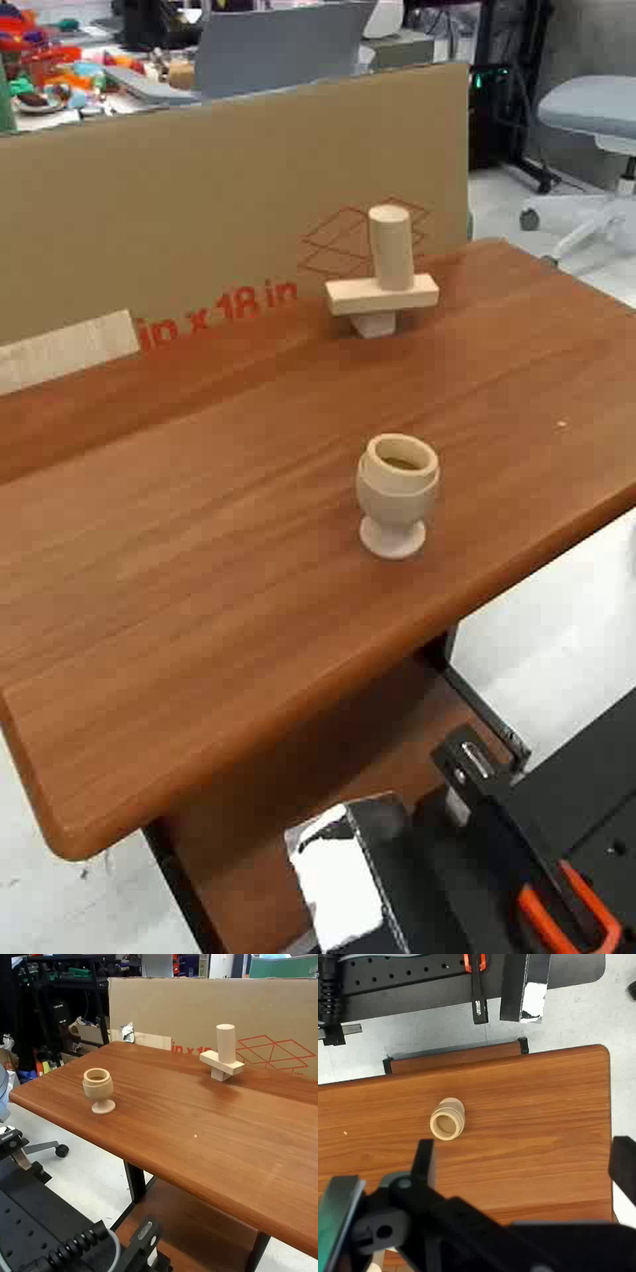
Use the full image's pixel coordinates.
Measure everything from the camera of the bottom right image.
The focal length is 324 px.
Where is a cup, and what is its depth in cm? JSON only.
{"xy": [451, 1105], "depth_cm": 44.3}
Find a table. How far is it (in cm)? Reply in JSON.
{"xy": [522, 1095], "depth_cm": 47.1}
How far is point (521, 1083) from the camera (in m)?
0.465
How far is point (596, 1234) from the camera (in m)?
0.091
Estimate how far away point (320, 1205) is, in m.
0.100
